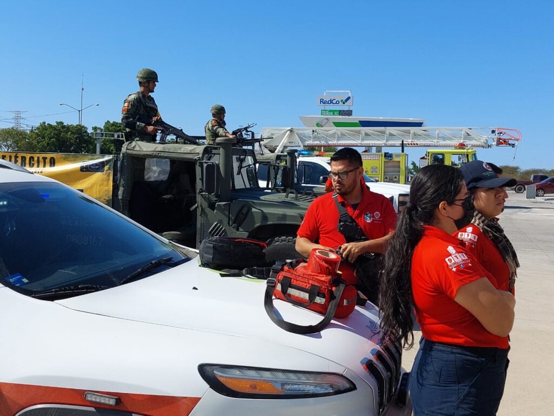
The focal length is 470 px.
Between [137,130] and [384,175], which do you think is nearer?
[137,130]

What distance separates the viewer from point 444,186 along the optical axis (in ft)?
6.12

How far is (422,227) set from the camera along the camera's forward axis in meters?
1.88

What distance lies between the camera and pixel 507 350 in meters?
1.88

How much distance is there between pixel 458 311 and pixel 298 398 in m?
0.69

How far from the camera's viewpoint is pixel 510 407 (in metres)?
3.32

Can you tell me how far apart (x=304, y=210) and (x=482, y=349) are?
139 inches

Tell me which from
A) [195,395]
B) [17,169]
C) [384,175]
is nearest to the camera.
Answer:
[195,395]

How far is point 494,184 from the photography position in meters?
2.24

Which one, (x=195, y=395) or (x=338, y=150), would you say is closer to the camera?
(x=195, y=395)

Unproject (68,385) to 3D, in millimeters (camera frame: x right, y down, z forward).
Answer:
(-747, 638, 1684)

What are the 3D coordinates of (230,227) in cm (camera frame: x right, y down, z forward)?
(-54, 22, 547)

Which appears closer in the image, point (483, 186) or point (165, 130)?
point (483, 186)

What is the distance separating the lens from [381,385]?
6.53 feet

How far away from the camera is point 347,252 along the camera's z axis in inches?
117

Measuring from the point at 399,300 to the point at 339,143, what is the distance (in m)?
22.5

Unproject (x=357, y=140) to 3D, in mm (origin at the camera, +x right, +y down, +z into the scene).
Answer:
(4264, -3579, 24703)

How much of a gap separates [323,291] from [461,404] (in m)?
0.70

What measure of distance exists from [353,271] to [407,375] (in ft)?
2.84

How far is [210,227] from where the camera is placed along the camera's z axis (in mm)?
5523

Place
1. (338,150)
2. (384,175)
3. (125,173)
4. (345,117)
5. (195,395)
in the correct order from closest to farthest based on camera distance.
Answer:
(195,395) < (338,150) < (125,173) < (384,175) < (345,117)

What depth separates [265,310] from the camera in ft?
6.80

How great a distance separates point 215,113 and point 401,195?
3563 millimetres
